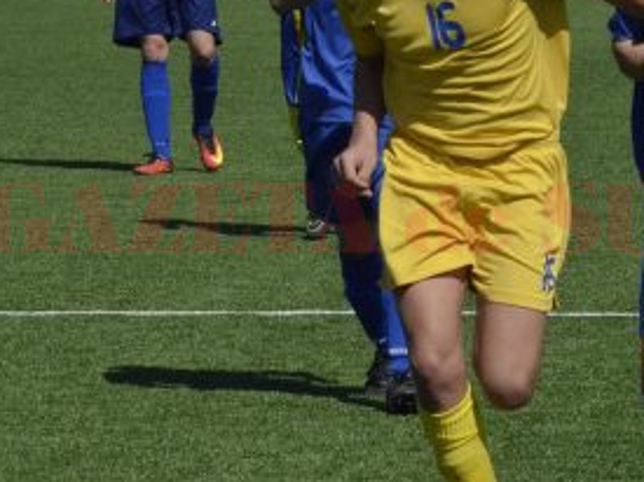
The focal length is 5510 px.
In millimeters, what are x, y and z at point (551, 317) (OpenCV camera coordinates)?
(861, 286, 20683)

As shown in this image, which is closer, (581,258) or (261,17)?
(581,258)

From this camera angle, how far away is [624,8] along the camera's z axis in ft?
41.6

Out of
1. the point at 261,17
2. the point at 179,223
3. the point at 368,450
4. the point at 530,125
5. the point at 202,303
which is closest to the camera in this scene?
the point at 530,125

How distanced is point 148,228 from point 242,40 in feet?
57.0

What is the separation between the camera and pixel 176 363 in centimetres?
1918

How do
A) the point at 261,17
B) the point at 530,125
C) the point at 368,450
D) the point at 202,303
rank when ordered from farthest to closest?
the point at 261,17 > the point at 202,303 > the point at 368,450 > the point at 530,125

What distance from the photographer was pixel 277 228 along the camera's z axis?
84.3 feet

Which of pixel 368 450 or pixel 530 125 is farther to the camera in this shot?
pixel 368 450

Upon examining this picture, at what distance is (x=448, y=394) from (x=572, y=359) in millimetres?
6171

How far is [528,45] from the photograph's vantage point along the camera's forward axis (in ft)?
43.7

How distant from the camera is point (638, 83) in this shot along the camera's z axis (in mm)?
13001

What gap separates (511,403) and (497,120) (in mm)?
727

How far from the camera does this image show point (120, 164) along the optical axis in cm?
3051

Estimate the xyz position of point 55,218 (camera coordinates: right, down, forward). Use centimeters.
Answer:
(-129, -11, 2659)

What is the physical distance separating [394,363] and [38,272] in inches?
239

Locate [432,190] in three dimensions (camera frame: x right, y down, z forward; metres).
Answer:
(0.26, -0.12, 13.19)

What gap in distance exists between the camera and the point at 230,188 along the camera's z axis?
2849 cm

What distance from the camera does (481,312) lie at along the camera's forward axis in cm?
1317

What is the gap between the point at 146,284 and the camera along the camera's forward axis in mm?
22788

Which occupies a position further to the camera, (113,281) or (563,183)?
(113,281)

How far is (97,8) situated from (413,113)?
35.7 metres

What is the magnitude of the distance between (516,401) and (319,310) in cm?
832
